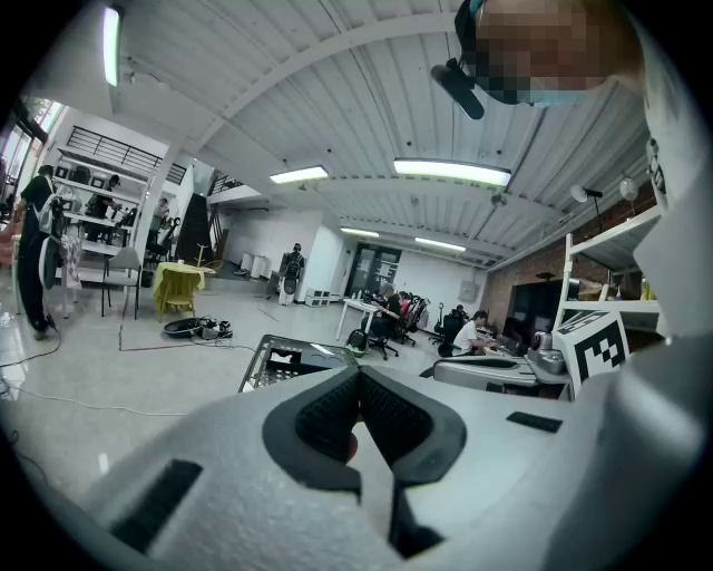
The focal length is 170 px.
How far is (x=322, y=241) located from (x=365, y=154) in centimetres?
311.8

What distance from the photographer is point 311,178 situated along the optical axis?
3.110m

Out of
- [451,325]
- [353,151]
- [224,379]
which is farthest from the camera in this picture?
[451,325]

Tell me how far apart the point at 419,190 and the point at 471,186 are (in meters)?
0.792

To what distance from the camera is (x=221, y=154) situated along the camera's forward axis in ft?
7.818

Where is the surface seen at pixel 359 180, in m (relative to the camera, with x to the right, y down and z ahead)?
(0.034, -1.910, 2.754)

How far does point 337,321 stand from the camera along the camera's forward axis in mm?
4150

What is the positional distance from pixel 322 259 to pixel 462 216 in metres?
3.918

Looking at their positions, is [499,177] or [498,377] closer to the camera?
[498,377]

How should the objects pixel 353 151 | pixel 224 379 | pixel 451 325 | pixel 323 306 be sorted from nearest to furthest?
pixel 224 379, pixel 353 151, pixel 451 325, pixel 323 306

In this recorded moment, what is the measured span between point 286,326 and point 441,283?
460.9cm

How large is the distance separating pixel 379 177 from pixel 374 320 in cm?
248.0

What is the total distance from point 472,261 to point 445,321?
10.273 feet

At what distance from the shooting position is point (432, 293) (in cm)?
517.9

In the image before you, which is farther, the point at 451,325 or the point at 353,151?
the point at 451,325

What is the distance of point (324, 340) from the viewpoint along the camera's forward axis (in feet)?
9.284

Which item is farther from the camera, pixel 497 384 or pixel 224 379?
pixel 224 379

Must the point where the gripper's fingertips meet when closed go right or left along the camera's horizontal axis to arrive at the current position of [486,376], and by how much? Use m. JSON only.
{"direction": "right", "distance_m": 0.113}

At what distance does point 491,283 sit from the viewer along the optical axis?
4285 millimetres

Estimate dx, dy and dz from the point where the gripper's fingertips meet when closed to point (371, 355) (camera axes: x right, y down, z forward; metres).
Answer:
(0.235, 1.139, 2.657)

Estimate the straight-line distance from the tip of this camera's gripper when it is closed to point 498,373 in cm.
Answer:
12.7

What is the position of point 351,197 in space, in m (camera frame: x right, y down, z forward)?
(-0.136, -2.024, 3.621)

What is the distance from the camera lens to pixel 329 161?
241.8cm

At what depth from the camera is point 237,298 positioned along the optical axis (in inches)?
135.45

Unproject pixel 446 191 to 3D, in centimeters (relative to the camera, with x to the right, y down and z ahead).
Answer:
(132.7, -141.7, 216.2)

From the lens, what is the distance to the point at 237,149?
2.275m

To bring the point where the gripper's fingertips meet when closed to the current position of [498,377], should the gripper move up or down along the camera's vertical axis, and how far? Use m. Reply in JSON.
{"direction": "down", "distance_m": 0.030}
